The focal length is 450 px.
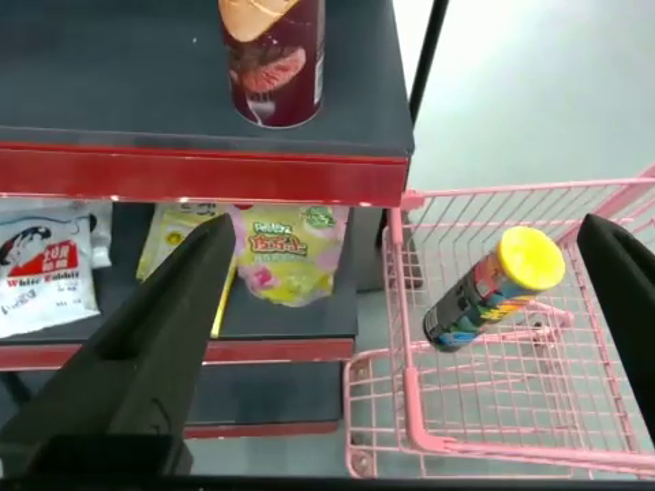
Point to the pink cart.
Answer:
(521, 190)

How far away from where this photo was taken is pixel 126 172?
32.3cm

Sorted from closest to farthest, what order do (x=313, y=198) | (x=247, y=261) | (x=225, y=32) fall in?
(x=225, y=32)
(x=313, y=198)
(x=247, y=261)

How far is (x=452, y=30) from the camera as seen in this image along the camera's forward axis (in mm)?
1776

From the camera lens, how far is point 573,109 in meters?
1.651

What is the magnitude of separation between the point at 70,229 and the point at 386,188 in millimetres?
555

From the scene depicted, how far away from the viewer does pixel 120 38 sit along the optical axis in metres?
0.373

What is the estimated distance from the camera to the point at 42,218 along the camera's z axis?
0.703m

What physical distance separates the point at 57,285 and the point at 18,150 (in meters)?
0.423

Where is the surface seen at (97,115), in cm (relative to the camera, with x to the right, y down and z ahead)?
(-15.5, -8.9, 32.4)

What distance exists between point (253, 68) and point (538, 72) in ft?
5.858

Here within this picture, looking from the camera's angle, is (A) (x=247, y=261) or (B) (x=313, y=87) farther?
(A) (x=247, y=261)

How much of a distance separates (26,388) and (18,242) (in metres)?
0.473

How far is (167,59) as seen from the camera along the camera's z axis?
36.2 cm

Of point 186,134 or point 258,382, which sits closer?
point 186,134

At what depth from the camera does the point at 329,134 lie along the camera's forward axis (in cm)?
32.4

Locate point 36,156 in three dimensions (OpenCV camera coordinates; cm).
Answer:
(-18.9, -5.8, 31.4)

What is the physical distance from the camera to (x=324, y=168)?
0.324 m
